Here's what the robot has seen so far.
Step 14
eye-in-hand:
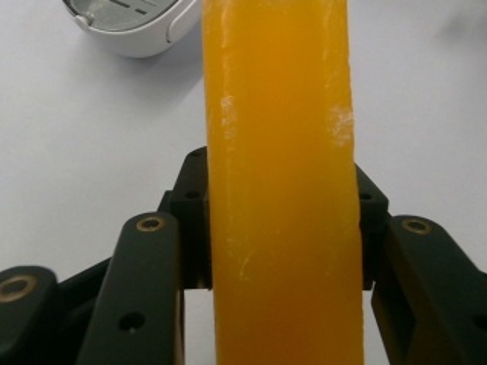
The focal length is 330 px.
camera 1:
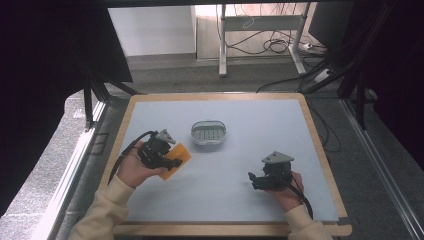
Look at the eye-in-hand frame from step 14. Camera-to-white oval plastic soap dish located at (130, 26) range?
190mm

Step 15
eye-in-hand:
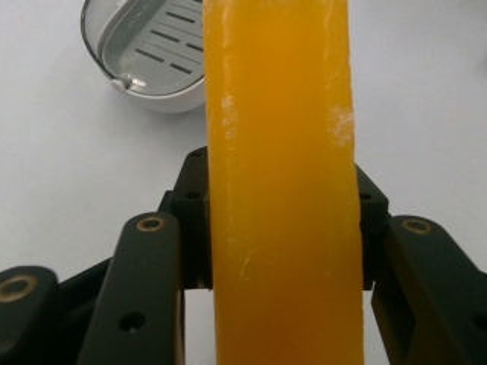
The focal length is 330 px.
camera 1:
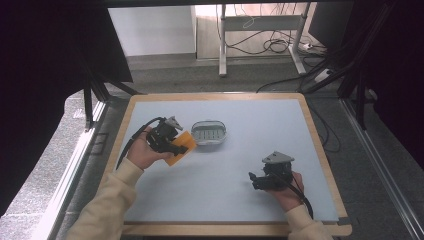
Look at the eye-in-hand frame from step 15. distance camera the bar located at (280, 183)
74mm

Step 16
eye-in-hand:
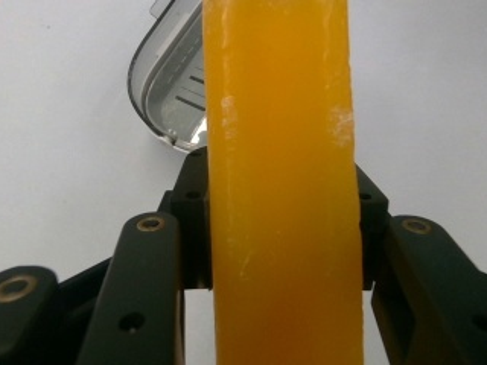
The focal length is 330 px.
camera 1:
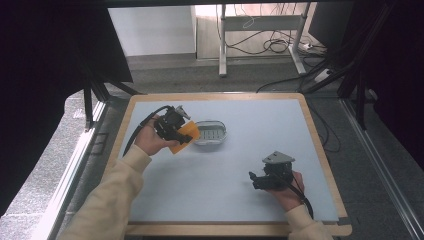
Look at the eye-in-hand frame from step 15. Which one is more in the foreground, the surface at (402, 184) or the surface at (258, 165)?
the surface at (258, 165)

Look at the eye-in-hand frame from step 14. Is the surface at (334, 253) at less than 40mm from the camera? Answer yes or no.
no

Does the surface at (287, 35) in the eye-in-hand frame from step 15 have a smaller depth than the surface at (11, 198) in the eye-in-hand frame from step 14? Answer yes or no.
yes

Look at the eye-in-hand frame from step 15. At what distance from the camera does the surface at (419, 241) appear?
71mm

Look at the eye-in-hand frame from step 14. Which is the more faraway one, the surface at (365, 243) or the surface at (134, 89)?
the surface at (134, 89)

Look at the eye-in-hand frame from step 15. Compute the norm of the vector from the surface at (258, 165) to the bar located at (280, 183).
7mm

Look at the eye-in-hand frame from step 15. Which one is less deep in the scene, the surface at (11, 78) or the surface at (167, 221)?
the surface at (167, 221)

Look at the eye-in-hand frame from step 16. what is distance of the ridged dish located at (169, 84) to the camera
205mm

